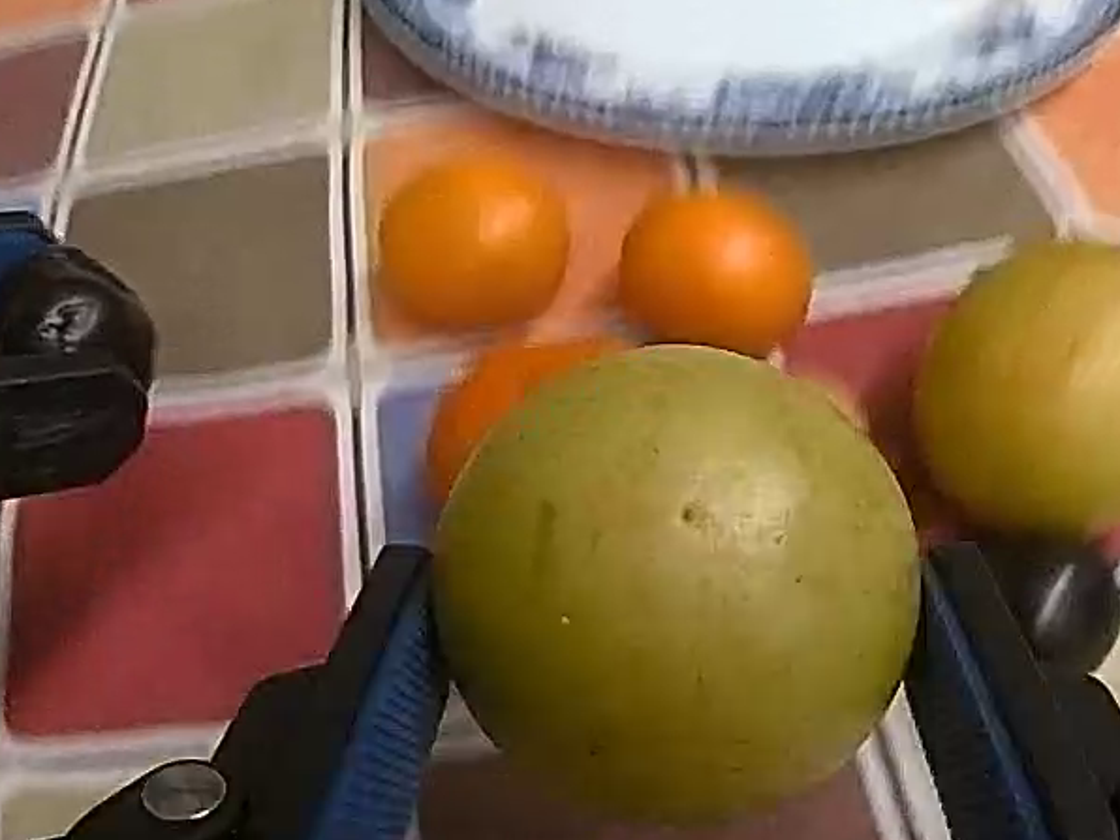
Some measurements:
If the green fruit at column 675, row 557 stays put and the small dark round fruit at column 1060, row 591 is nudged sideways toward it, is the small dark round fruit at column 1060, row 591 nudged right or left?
left
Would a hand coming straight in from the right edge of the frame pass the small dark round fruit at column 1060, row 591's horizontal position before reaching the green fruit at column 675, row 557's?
yes
